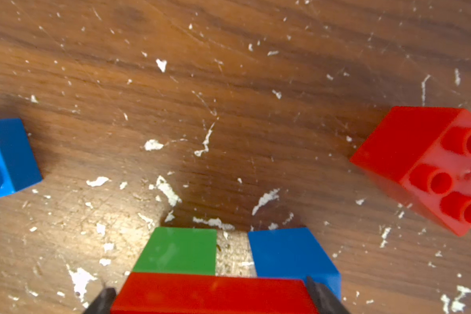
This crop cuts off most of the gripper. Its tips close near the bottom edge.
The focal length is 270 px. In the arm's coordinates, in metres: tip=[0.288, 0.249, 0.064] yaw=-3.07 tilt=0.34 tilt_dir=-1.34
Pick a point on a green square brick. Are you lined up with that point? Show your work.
Green square brick: pixel (180, 249)
Spot straight below the gripper: (206, 304)
Gap right in the picture ≈ -0.012 m
Gap up in the picture ≈ 0.010 m
Picture right, in the arm's axes = (cos(yaw), sin(yaw)) = (cos(-3.07), sin(-3.07)) = (-0.997, -0.072)
Picture up, in the arm's axes = (-sin(yaw), cos(yaw)) = (0.072, -0.997)
Move = gap right × picture right + gap up × picture up = -0.012 × (-0.997, -0.072) + 0.010 × (0.072, -0.997) = (0.013, -0.009) m
New position = tip + move = (0.288, 0.249) + (0.013, -0.009) = (0.301, 0.240) m
Distance to move = √(0.013² + (-0.009)²) = 0.016 m
Lined up (within 0.02 m)? 0.016 < 0.02, so yes
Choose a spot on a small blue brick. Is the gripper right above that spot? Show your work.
Small blue brick: pixel (288, 253)
Spot straight below the gripper: (206, 304)
Gap right in the picture ≈ 0.035 m
Gap up in the picture ≈ 0.008 m
Picture right, in the arm's axes = (cos(yaw), sin(yaw)) = (cos(-3.07), sin(-3.07)) = (-0.997, -0.072)
Picture up, in the arm's axes = (-sin(yaw), cos(yaw)) = (0.072, -0.997)
Move = gap right × picture right + gap up × picture up = 0.035 × (-0.997, -0.072) + 0.008 × (0.072, -0.997) = (-0.034, -0.010) m
New position = tip + move = (0.288, 0.249) + (-0.034, -0.010) = (0.254, 0.239) m
Distance to move = √((-0.034)² + (-0.010)²) = 0.035 m
Lined up (within 0.02 m)? 0.035 ≥ 0.02, so no
